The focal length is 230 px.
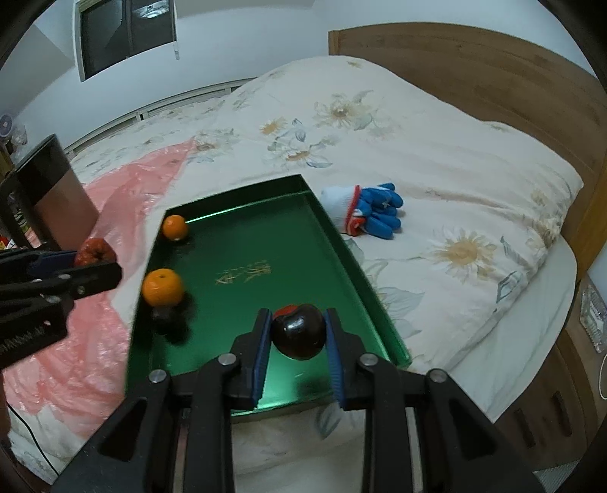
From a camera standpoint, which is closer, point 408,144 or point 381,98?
point 408,144

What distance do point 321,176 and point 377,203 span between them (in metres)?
0.142

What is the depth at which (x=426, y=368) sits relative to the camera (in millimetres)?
157

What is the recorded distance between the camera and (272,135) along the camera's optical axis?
0.546 m

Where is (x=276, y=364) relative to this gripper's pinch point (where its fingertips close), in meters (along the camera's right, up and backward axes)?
(-0.018, -0.053, -0.045)

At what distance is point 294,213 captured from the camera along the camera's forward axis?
12.58 inches

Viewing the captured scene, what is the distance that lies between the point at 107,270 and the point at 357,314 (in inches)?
7.85

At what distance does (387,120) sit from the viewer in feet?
1.474

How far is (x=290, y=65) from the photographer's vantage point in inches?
30.56

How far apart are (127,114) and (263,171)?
198.9 cm

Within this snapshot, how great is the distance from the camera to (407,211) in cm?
29.8

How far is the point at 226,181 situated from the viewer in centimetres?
40.7

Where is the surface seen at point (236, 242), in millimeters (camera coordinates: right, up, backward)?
(-78, 14, -289)

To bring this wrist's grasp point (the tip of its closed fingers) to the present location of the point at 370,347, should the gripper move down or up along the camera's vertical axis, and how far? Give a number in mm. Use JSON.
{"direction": "down", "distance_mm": 41}

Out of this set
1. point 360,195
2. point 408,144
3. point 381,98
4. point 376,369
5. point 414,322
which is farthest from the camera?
point 381,98

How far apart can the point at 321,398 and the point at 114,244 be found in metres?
0.301

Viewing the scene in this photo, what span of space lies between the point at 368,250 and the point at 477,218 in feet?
0.556

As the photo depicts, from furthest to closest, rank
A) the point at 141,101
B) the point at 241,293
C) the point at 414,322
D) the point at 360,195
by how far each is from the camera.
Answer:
the point at 141,101 → the point at 360,195 → the point at 241,293 → the point at 414,322

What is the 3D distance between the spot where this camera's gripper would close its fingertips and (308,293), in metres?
0.094

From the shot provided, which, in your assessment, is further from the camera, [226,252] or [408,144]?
[408,144]

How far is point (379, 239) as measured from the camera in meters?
0.275

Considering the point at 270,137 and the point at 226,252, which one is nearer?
the point at 226,252

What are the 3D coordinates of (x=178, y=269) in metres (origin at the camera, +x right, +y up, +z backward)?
(-0.148, -0.019, -0.264)

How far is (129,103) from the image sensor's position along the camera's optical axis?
4.217ft

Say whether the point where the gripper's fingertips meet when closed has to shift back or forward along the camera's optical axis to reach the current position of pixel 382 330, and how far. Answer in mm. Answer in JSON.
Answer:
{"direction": "forward", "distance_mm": 42}

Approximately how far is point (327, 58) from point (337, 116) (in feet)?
1.630

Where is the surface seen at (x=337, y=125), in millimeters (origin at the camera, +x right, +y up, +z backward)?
(98, 312, -501)
